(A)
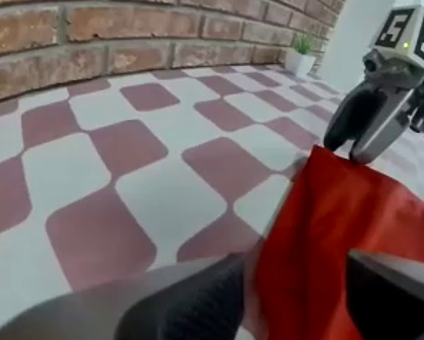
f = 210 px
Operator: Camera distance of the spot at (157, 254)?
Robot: Around 16.2 centimeters
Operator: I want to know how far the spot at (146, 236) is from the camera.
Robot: Around 17.2 centimeters
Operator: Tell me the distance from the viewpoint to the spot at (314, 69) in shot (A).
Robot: Around 80.3 centimeters
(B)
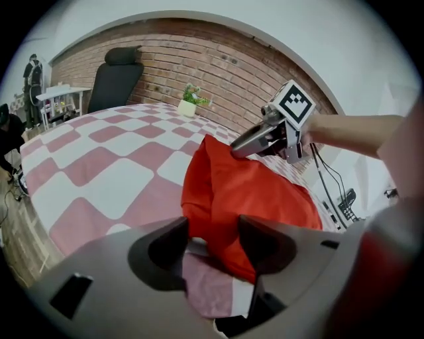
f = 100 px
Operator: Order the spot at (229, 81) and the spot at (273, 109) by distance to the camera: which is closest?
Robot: The spot at (273, 109)
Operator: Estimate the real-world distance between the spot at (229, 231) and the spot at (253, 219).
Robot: Around 3.2 centimeters
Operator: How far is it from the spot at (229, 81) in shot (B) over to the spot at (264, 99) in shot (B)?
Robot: Around 27.0 centimeters
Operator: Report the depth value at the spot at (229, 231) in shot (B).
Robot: Around 9.2 centimeters
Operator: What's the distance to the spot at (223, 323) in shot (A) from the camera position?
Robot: Around 8.6 centimeters
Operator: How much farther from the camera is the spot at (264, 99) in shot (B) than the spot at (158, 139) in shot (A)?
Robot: 31.1 centimeters
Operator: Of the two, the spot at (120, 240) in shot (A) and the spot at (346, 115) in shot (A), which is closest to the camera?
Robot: The spot at (120, 240) in shot (A)
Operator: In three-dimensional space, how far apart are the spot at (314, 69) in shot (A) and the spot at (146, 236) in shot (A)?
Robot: Around 93.3 centimeters
